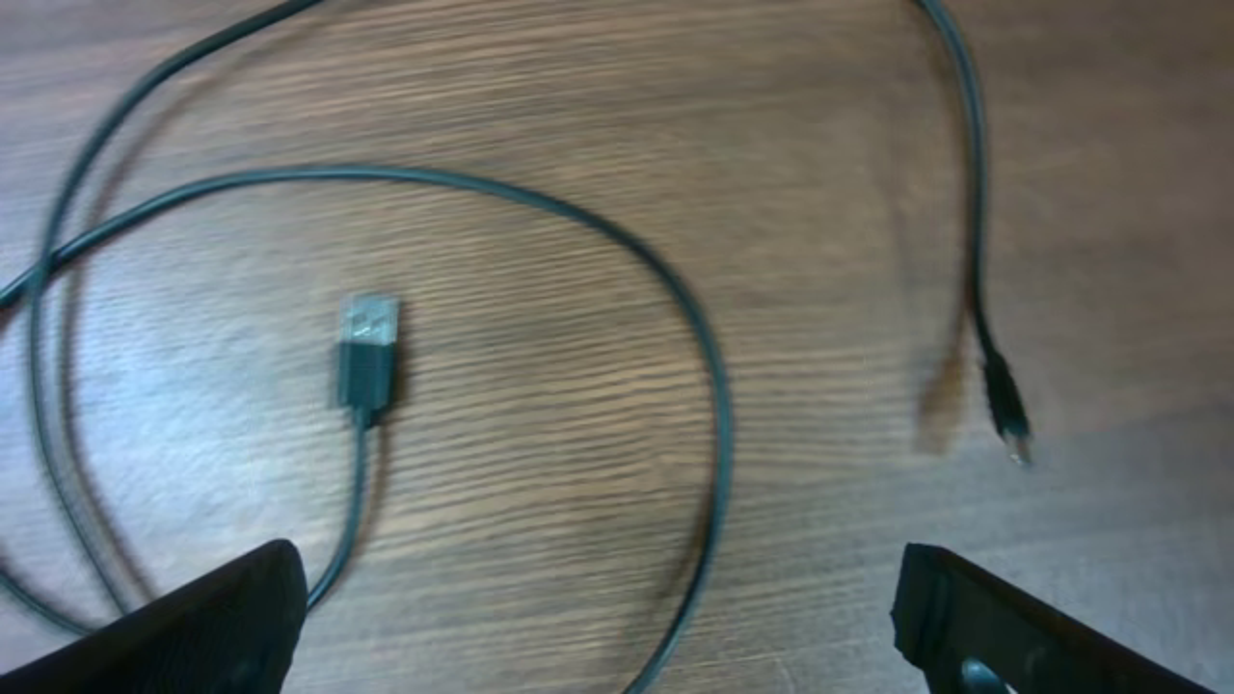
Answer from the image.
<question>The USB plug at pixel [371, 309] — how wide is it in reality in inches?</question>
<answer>0.6 inches.</answer>
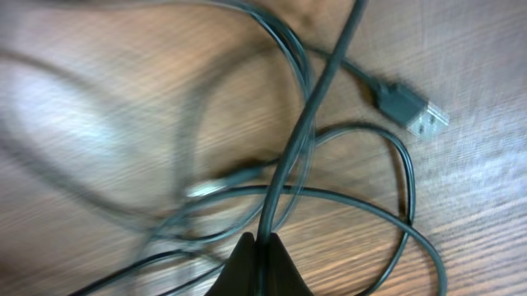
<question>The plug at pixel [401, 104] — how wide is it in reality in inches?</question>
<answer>0.6 inches.</answer>
